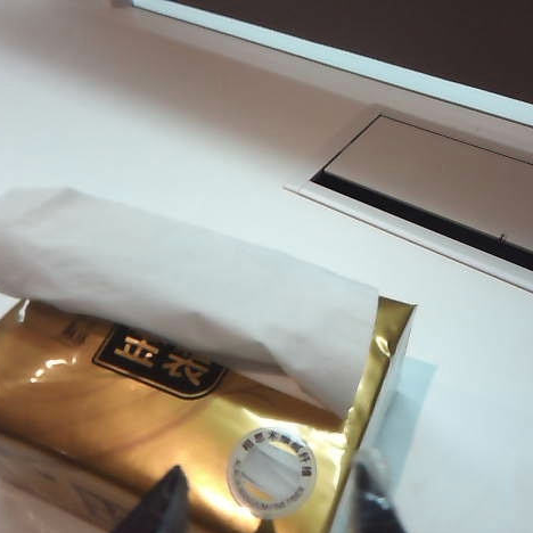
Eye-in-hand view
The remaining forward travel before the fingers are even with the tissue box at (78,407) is 4.8 centimeters.
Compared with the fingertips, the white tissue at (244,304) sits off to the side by 1.5 centimeters left.
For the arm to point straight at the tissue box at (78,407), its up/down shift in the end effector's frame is 3.5 centimeters down.
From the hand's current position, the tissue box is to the left.
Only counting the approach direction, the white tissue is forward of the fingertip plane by 6.2 centimeters.
